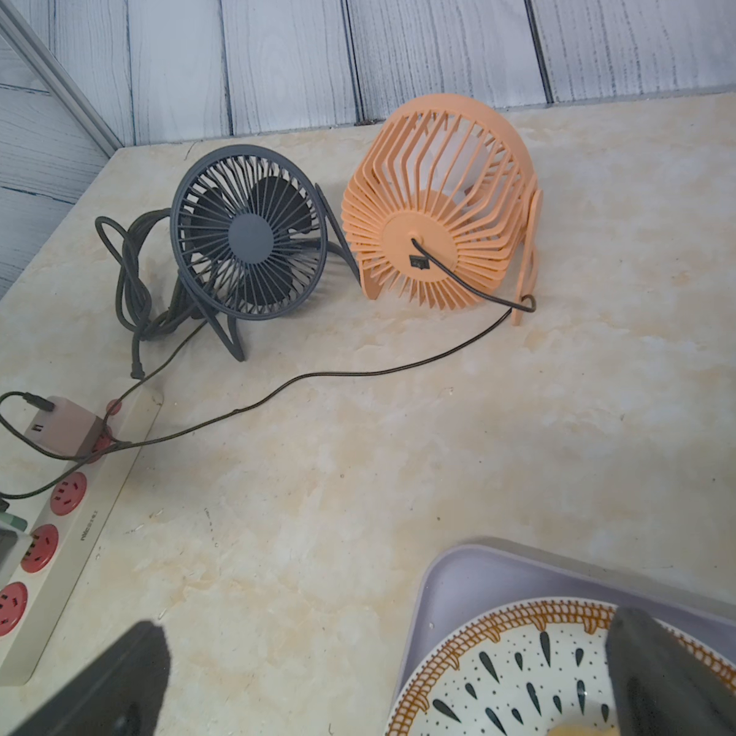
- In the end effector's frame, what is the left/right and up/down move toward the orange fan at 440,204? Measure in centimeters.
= 5.0 to the right; 6.8 up
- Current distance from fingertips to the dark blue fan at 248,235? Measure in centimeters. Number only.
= 32.7
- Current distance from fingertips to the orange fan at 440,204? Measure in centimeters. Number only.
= 27.3
